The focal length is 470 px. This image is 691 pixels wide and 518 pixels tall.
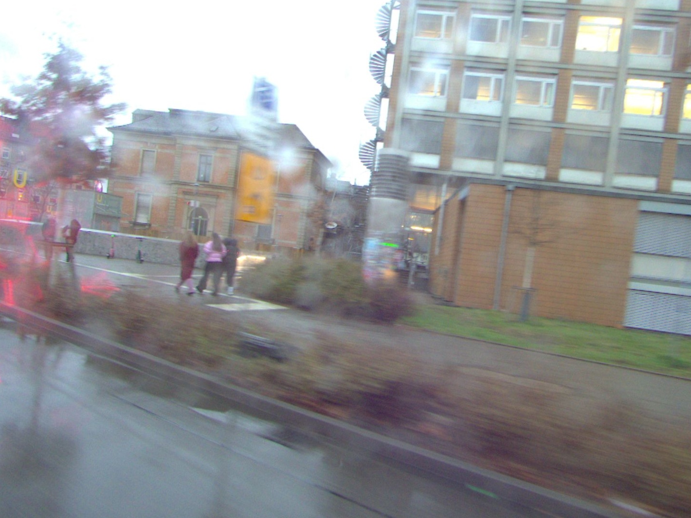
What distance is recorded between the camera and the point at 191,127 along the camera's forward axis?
20.6 feet

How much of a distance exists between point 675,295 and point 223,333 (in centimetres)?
1722

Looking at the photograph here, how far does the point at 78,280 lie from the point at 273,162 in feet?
18.3

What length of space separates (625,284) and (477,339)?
34.2ft

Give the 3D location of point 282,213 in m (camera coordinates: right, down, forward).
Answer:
(-0.86, -0.60, 6.64)

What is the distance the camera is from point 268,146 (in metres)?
6.59

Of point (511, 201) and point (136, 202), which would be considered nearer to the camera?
point (511, 201)

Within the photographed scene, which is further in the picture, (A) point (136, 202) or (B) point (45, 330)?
(A) point (136, 202)

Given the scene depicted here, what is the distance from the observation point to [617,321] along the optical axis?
56.0 feet

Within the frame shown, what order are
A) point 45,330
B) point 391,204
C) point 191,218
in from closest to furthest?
point 191,218 → point 45,330 → point 391,204

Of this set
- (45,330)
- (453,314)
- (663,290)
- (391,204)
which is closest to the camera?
(45,330)

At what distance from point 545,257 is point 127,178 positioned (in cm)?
4182

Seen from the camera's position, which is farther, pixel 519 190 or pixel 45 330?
pixel 519 190

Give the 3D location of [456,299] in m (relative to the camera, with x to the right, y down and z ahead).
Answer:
(4.48, 1.56, 18.70)

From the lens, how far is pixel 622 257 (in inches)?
674

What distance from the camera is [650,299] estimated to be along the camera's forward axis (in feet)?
55.5

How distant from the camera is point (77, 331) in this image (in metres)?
7.28

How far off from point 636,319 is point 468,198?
305 inches

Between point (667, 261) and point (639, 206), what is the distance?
7.47ft

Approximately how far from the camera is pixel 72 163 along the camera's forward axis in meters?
9.82

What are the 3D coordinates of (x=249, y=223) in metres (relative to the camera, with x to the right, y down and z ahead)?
(-1.28, -0.45, 6.53)

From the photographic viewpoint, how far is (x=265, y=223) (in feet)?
22.0

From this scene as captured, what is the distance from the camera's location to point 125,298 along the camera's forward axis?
8874mm
